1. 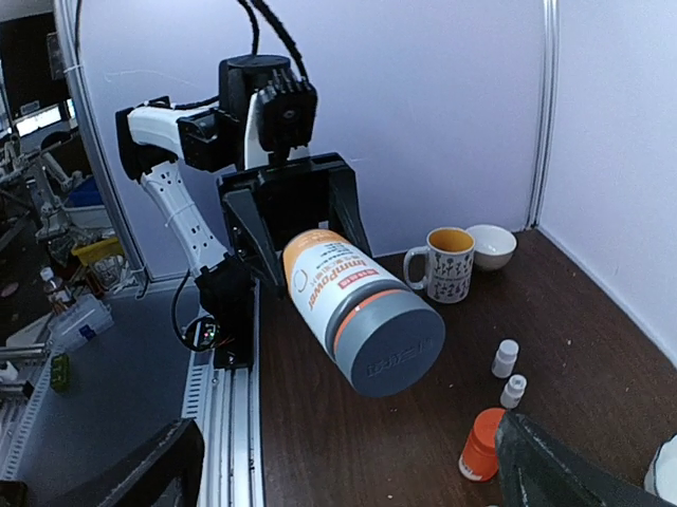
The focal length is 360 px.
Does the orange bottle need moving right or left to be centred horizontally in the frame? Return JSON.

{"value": "left"}

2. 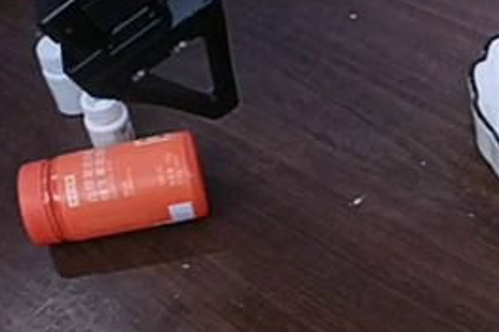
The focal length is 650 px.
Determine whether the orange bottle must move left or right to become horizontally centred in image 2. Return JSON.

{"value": "right"}

